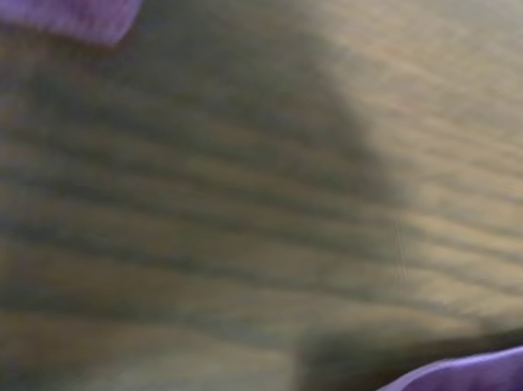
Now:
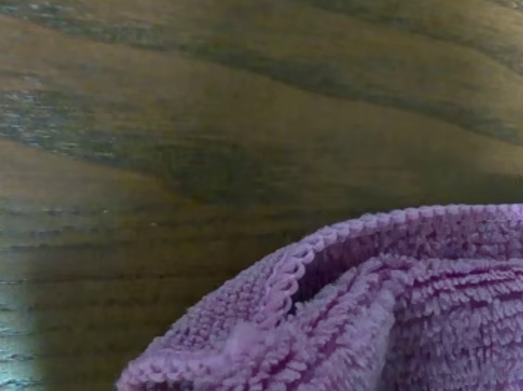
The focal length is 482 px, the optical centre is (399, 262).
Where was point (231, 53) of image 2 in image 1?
[325, 287]
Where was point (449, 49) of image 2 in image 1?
[424, 272]
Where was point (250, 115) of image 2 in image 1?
[332, 317]
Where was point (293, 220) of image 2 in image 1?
[350, 371]
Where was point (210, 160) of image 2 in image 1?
[313, 342]
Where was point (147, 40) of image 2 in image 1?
[288, 284]
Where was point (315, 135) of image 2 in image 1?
[362, 324]
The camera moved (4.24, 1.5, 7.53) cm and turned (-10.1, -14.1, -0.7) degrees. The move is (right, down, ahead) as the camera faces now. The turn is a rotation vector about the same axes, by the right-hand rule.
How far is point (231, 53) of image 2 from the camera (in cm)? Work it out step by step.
Match in image 1: (325, 287)
Lens distortion: small
Corrected for the turn = (325, 287) rotated by (10.1, 14.1, 0.7) degrees = (445, 201)
Disparity in x = 445 - 231 = 214 px
Pixels from centre = 445 - 399 = 46 px
Depth = (focal length · move right - pixels from centre · move ahead) / disparity = (482 · 4.24 - 46 · 7.53) / 214 = (2043.68 - 346.38) / 214 = 1697.3 / 214 = 7.9 cm
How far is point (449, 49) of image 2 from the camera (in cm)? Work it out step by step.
Match in image 1: (424, 272)
Lens distortion: small
Corrected for the turn = (424, 272) rotated by (10.1, 14.1, 0.7) degrees = (549, 186)
Disparity in y = 186 - 49 = 137 px
Pixels from centre = 186 - 262 = -76 px
Depth = (focal length · move down - pixels from centre · move ahead) / disparity = (482 · 1.5 - (-76) · 7.53) / 137 = (723 - (-572.28)) / 137 = 1295.28 / 137 = 9.5 cm
